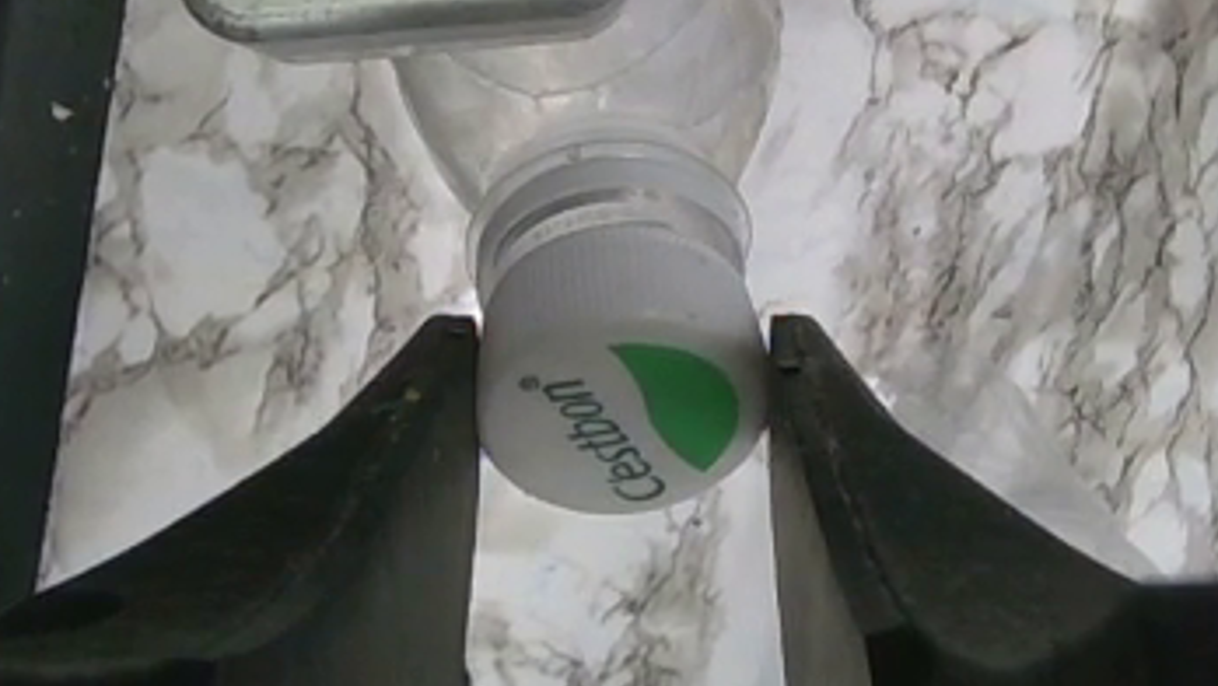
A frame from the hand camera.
Does a band rising from the image's bottom edge touch the white-green cap seen at (624, 362) before it touches the bottle seen at (593, 152)?
[A] no
[B] yes
B
Using top-left origin pixel coordinates, which of the white-green cap seen at (624, 362) or the bottle seen at (593, 152) has the maximum vertical coordinate?
[A] the bottle
[B] the white-green cap
B
